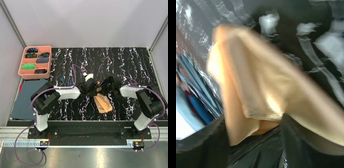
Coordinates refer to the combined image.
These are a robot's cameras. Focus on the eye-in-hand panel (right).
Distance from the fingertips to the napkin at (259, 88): 3.2 centimetres.
